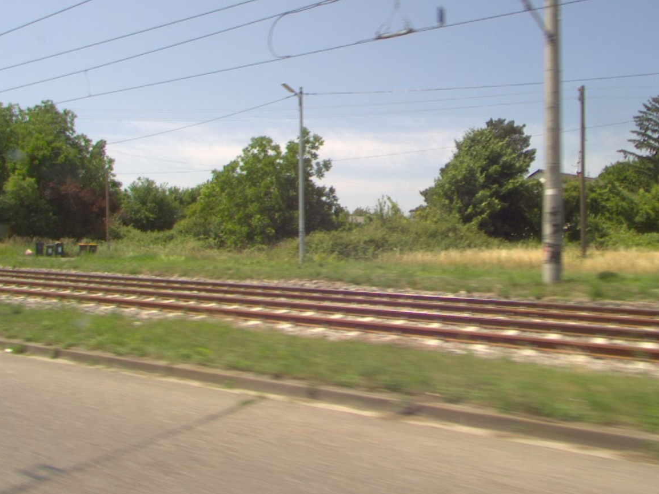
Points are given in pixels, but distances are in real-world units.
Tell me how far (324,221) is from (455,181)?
35.1ft

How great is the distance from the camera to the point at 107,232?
49710 millimetres

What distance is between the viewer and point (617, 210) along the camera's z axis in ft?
181

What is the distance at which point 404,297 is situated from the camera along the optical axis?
13.1m

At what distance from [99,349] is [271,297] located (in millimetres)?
5332

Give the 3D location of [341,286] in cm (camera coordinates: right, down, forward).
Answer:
(34, 101, 1508)

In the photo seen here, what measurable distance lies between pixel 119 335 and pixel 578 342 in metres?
6.32

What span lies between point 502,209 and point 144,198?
110 feet

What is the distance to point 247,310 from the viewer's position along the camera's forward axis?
1112 cm

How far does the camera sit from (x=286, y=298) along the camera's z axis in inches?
514

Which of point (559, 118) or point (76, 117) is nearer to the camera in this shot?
point (559, 118)

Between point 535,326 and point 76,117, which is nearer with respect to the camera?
point 535,326

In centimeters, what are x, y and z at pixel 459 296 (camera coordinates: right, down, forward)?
(309, 113, 1308)

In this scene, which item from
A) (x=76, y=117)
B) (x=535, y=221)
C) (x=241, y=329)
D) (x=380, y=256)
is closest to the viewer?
(x=241, y=329)

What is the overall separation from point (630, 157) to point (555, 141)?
7309 centimetres

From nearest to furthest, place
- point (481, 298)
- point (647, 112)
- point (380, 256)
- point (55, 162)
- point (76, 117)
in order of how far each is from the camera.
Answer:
point (481, 298), point (380, 256), point (55, 162), point (76, 117), point (647, 112)

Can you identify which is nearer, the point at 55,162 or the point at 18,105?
the point at 55,162

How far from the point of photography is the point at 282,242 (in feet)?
114

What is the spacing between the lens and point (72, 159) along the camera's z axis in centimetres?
5086

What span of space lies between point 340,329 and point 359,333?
0.87m

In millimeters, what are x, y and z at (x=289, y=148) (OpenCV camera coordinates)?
(-2723, -6591, 39333)

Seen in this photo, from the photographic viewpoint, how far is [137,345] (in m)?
7.27

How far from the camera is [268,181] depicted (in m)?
38.5
